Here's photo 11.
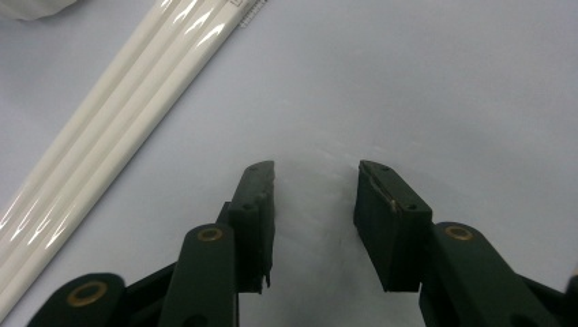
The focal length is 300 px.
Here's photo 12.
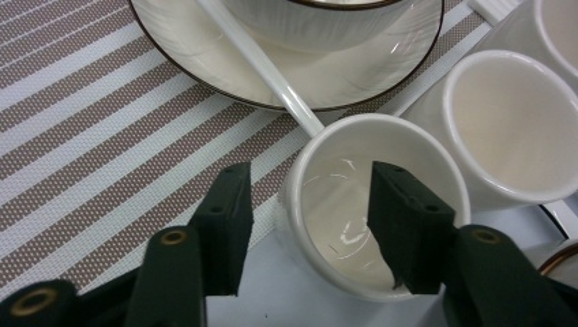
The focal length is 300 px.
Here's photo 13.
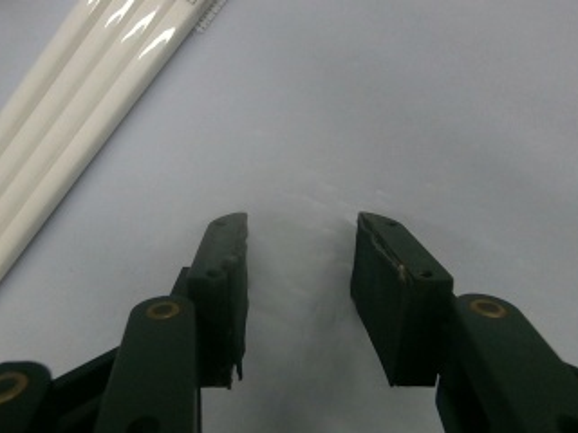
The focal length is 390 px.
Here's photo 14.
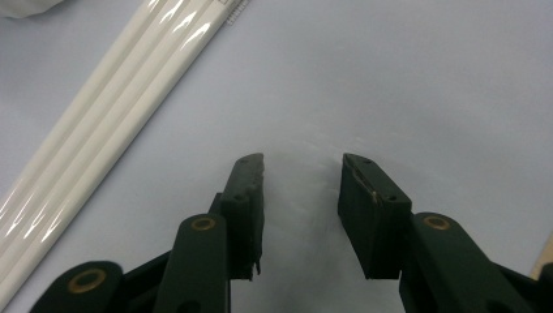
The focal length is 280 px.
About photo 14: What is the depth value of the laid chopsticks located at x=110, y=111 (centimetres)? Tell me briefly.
Approximately 10.9cm.
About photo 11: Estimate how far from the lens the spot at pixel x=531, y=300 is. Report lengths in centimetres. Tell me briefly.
5.0cm from the camera.
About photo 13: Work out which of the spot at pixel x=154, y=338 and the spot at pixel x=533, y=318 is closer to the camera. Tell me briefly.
the spot at pixel x=154, y=338
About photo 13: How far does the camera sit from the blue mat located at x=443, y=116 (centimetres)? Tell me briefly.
Depth: 11.9cm.
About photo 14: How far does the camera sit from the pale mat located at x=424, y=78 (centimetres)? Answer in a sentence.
It's 11.8cm away.
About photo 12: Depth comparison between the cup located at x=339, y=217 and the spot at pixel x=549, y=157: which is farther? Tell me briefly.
Looks like the cup located at x=339, y=217.
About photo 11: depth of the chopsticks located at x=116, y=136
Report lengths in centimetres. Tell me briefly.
Close to 10.9cm.
